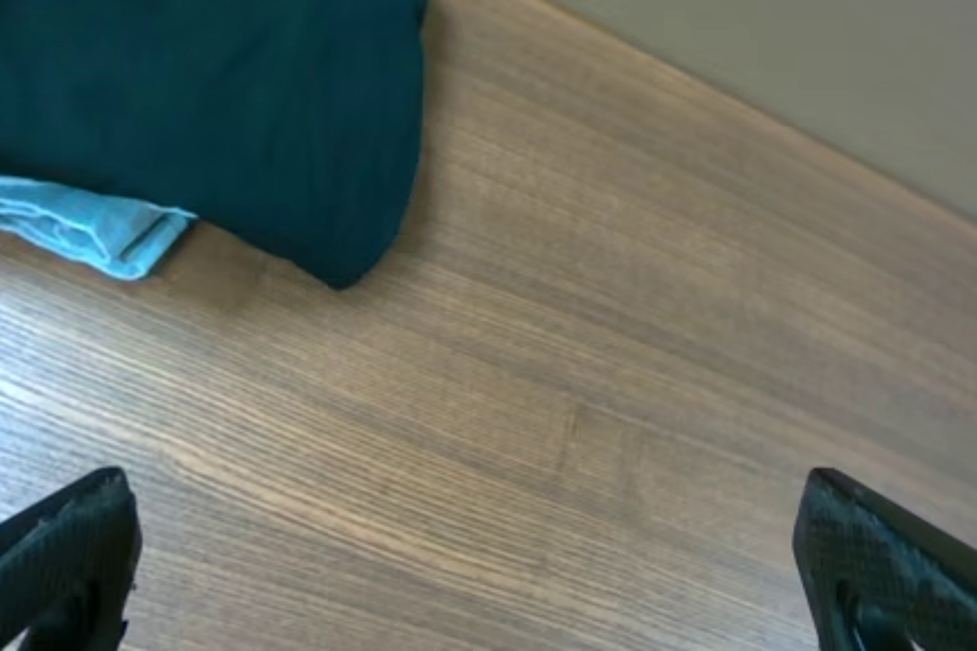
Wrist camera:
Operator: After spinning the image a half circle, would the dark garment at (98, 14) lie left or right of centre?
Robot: Right
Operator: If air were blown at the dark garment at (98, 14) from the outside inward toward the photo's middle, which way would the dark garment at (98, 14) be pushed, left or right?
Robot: Right
